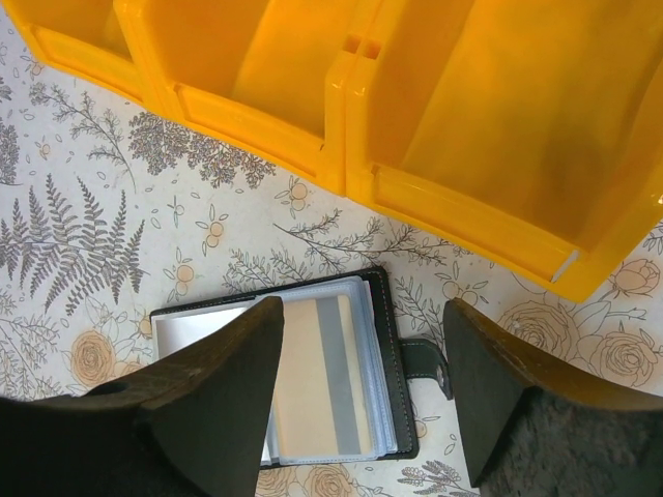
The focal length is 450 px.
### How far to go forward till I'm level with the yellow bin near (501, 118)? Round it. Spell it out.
Twelve centimetres.

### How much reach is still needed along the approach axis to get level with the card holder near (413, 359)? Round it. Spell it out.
Three centimetres.

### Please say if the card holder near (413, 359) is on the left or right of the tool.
Right.

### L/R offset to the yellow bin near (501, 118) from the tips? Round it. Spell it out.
Right by seven centimetres.

